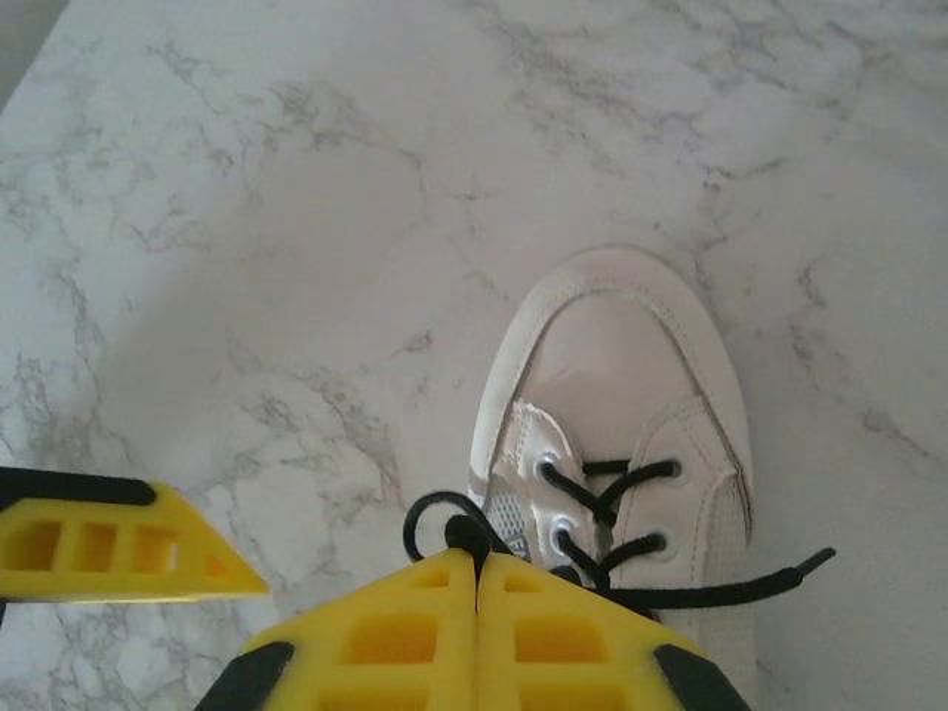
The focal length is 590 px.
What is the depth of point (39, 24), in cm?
49.7
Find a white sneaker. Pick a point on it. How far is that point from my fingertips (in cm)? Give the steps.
Where the fingertips would meet: at (477, 585), depth ≈ 9.3 cm
White sneaker: at (611, 452), depth ≈ 16.0 cm
Ahead = object depth - fingertip depth = 16.0 - 9.3 = 6.7 cm
Right of the fingertips ≈ 3.7 cm
Down from the fingertips ≈ -1.1 cm
Straight-line distance = sqrt(ahead^2 + right^2 + down^2) = sqrt(6.7^2 + 3.7^2 + (-1.1)^2) = 7.7 cm
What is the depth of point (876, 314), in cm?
19.0
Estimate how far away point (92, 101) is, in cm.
42.1
